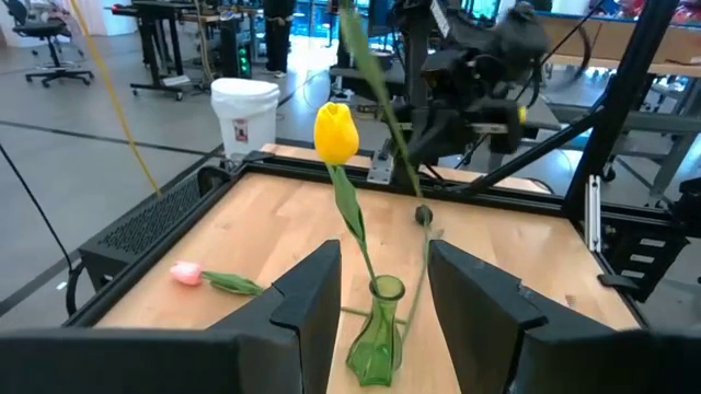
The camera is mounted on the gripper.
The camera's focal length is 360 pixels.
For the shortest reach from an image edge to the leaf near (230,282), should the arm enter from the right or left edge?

left

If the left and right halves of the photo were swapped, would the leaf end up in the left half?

no

